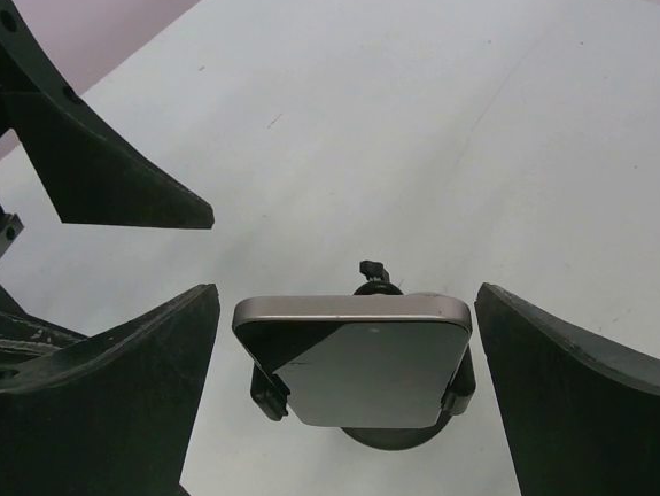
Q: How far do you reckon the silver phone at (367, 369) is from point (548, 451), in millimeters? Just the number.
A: 70
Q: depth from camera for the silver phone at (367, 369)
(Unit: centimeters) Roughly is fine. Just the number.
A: 16
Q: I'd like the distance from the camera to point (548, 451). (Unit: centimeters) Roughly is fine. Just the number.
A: 10
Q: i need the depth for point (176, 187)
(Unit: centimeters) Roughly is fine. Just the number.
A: 22
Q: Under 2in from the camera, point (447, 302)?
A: No.
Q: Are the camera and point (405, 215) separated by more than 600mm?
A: No.
